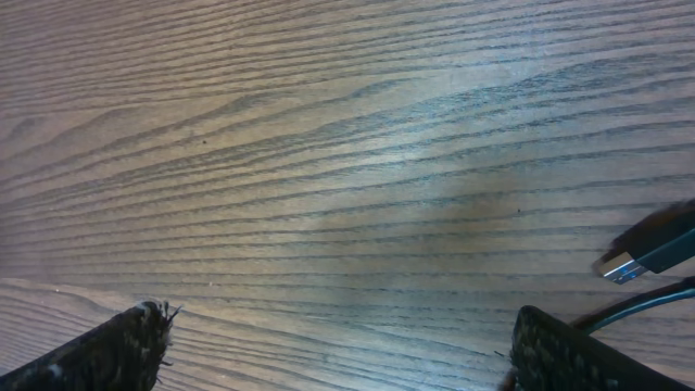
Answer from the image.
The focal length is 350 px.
Quick one: depth of the point at (x=620, y=193)?
A: 13.9 cm
B: 5.8 cm
C: 21.5 cm
D: 8.9 cm
A: 13.9 cm
Depth to the point at (x=395, y=143), please.
A: 16.6 cm
B: 4.0 cm
C: 33.7 cm
D: 8.2 cm
A: 16.6 cm
Need to know the nearer one: the point at (x=513, y=267) or the point at (x=247, y=148).
A: the point at (x=513, y=267)
B: the point at (x=247, y=148)
A: the point at (x=513, y=267)
Find the depth of the point at (x=29, y=26).
A: 16.9 cm
B: 11.9 cm
C: 24.1 cm
C: 24.1 cm
